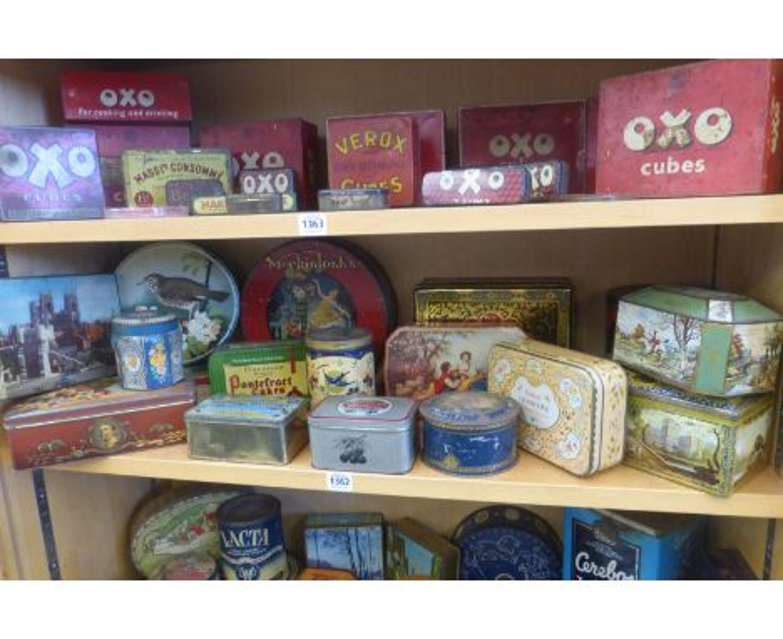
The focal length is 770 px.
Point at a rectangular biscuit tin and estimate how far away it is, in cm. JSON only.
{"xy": [499, 305], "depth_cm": 107.6}
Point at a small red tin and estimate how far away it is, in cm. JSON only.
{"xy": [124, 97], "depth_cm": 109.0}
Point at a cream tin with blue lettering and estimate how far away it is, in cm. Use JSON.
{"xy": [564, 403], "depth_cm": 93.7}
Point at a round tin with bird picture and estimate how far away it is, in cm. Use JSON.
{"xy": [183, 293], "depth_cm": 120.0}
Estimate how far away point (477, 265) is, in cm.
119.7
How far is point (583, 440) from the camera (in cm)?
93.0
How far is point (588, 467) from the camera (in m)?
0.933
